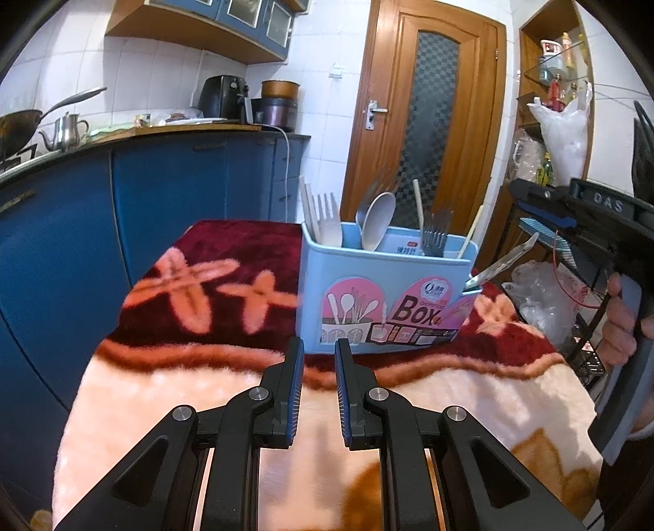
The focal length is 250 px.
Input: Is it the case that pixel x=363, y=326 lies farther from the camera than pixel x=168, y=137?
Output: no
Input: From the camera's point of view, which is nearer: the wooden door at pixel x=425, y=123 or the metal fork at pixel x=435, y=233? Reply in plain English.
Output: That would be the metal fork.
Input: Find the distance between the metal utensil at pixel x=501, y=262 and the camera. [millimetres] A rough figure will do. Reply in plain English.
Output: About 221 mm from the camera.
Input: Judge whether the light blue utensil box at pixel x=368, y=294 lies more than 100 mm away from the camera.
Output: yes
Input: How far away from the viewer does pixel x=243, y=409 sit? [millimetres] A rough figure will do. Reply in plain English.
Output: It's roughly 69 mm from the lens.
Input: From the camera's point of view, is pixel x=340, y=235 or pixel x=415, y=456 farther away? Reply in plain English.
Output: Farther: pixel x=340, y=235
